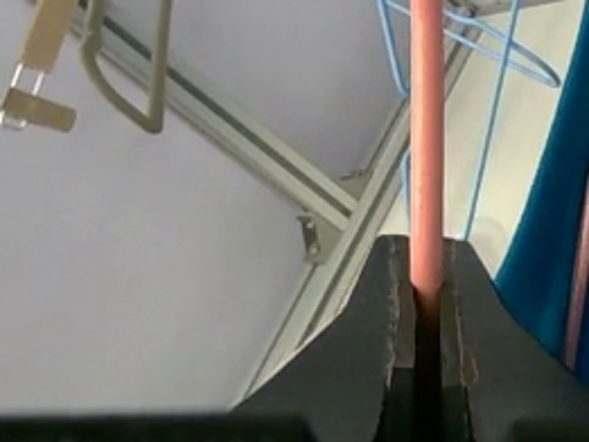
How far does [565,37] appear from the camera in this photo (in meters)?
0.914

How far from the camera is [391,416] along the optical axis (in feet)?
0.258

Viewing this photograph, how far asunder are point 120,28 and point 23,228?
20.2 centimetres

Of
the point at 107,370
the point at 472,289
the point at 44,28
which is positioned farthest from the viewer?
the point at 107,370

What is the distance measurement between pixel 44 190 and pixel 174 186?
0.127 meters

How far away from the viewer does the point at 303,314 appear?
3.097ft

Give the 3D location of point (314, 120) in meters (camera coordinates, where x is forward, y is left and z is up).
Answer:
(1.023, -0.025, 0.116)

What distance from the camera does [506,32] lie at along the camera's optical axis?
97.9cm

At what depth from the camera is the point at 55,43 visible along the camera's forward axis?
28.74 inches

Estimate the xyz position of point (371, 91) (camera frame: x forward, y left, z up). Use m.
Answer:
(1.067, -0.094, 0.158)

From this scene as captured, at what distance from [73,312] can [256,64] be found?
1.047 feet

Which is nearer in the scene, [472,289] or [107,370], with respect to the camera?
[472,289]

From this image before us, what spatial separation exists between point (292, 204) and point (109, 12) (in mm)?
288

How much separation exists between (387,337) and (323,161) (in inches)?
36.88

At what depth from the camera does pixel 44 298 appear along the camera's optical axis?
86.7 centimetres

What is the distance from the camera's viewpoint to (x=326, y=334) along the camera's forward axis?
10.2cm

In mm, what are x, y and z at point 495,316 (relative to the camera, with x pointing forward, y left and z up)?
(104, -24, -11)

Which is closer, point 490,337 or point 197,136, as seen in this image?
point 490,337

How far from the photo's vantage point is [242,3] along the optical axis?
969 mm

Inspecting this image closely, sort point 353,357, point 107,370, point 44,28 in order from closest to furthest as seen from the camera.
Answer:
1. point 353,357
2. point 44,28
3. point 107,370

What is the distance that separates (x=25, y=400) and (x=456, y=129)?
505mm

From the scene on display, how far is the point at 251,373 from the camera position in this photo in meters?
0.984
